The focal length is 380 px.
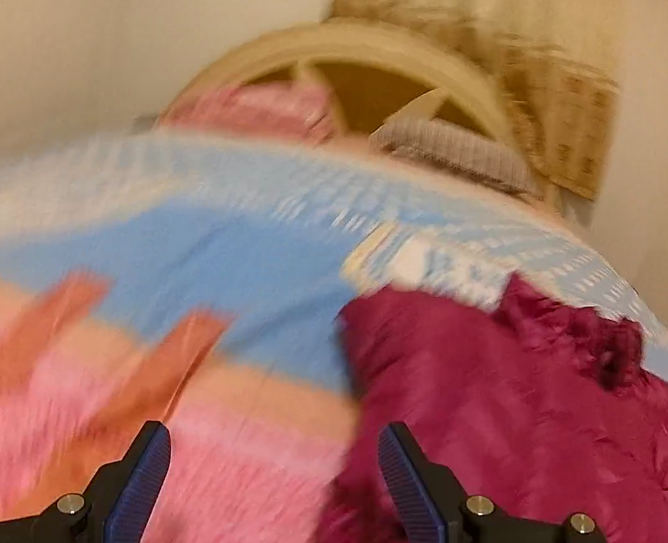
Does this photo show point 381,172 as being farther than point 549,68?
No

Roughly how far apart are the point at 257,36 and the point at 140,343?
1744 millimetres

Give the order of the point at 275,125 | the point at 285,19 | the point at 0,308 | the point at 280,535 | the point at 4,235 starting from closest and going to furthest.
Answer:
the point at 280,535, the point at 0,308, the point at 4,235, the point at 275,125, the point at 285,19

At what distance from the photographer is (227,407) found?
19.3cm

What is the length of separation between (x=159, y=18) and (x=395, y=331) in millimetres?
2079

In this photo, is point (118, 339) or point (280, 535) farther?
point (118, 339)

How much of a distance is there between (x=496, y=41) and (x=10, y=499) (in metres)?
1.873

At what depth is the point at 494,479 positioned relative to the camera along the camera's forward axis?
0.142 metres

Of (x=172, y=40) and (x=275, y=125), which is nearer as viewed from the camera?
(x=275, y=125)

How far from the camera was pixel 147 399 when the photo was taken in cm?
18.2

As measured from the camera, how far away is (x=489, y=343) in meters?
0.254

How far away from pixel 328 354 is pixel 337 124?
1529mm

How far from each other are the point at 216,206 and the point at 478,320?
340 millimetres

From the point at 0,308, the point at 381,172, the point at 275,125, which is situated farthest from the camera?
the point at 275,125

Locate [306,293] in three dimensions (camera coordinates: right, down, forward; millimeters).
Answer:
(-23, 19, 321)

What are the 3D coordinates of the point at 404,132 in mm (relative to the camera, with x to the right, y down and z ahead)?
(263, -502, 1314)

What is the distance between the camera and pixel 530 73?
1.365 metres

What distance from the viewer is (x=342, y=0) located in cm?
141.8

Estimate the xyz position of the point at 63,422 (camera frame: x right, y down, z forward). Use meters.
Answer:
(-0.136, 0.074, 0.150)

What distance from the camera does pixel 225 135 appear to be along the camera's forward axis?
3.447 ft

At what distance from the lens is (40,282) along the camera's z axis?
25.0 cm

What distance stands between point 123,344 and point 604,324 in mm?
386

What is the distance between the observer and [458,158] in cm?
128.5
